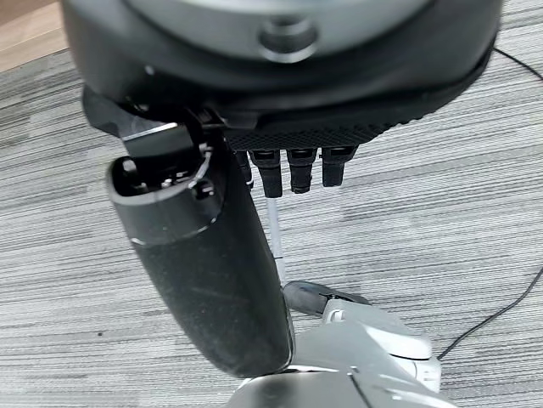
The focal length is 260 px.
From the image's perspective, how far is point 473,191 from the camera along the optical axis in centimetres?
52.1

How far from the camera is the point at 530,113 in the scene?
514 millimetres

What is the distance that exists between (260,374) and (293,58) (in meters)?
0.12

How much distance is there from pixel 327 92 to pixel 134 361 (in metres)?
0.76

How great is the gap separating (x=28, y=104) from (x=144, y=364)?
853 millimetres

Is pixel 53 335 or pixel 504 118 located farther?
pixel 53 335

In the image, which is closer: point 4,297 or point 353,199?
point 353,199

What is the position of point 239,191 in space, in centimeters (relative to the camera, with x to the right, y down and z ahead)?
(-0.9, -0.6, 6.8)

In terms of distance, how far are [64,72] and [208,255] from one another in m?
1.02

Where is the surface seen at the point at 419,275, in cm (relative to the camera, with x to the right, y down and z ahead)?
(30.2, 12.9, 52.4)

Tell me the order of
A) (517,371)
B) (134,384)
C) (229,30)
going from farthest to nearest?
(134,384)
(517,371)
(229,30)

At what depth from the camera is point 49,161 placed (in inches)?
29.05

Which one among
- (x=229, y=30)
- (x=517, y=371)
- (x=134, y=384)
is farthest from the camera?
(x=134, y=384)

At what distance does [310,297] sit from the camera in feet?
1.67

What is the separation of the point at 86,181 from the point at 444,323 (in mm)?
924

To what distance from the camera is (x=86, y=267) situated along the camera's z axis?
0.67 m

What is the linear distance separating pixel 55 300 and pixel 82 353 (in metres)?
0.16

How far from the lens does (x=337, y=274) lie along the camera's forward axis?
0.55 metres

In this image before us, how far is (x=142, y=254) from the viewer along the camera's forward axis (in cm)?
6.5

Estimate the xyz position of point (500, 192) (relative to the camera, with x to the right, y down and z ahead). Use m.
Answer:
(0.457, -0.040, 0.511)

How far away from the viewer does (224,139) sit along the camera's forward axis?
6.5cm

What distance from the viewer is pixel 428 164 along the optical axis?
542 mm
